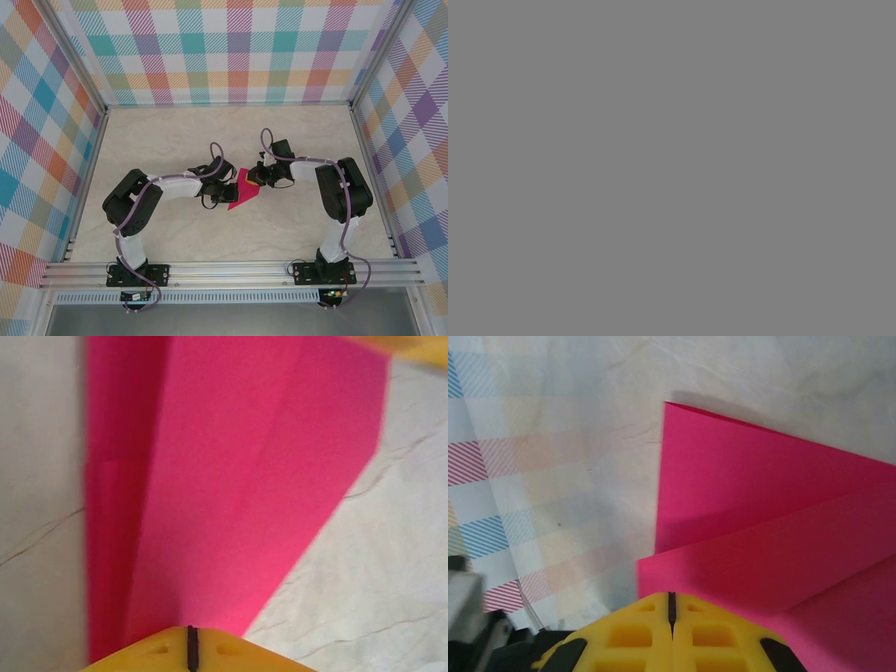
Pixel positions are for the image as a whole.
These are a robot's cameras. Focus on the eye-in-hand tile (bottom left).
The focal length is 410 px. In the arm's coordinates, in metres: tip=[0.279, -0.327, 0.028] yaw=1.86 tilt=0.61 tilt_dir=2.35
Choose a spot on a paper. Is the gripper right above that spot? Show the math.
Paper: at (248, 456)
Where the gripper would land: (171, 631)
Error right in the image ≈ 0.019 m
Error up in the image ≈ 0.044 m
Image right, in the arm's axes = (cos(yaw), sin(yaw)) = (cos(1.86), sin(1.86)) = (-0.285, 0.958)
Image up, in the arm's axes = (-sin(yaw), cos(yaw)) = (-0.958, -0.285)
Move = error right · image right + error up · image up = 0.019 · (-0.285, 0.958) + 0.044 · (-0.958, -0.285) = (-0.048, 0.006) m
New position = tip + move = (0.279, -0.327) + (-0.048, 0.006) = (0.231, -0.321) m
Length of the move = √((-0.048)² + 0.006²) = 0.048 m
Lined up (within 0.02 m)? 0.048 ≥ 0.02, so no
